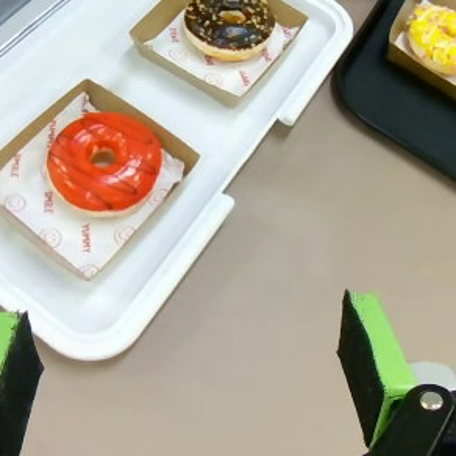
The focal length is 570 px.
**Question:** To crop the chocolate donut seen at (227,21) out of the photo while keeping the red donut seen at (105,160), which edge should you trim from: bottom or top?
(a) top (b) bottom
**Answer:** (a)

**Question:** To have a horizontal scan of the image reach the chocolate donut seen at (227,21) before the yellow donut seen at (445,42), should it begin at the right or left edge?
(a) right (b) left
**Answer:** (b)

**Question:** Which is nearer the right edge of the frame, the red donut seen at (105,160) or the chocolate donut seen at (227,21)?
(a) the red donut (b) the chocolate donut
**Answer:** (b)

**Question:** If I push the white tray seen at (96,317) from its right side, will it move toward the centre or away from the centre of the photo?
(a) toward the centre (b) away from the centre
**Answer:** (b)

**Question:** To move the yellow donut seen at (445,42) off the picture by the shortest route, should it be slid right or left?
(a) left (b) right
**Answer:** (b)

